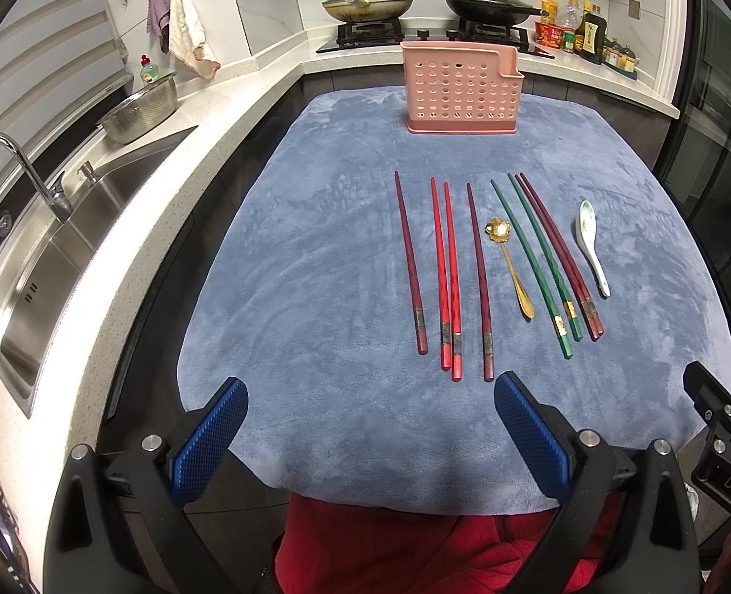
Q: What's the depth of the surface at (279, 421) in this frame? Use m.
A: 0.229
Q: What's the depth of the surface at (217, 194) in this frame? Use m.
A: 0.434
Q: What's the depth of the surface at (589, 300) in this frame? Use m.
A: 0.237
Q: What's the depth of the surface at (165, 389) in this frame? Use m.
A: 0.315
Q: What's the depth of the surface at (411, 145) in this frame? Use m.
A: 0.407
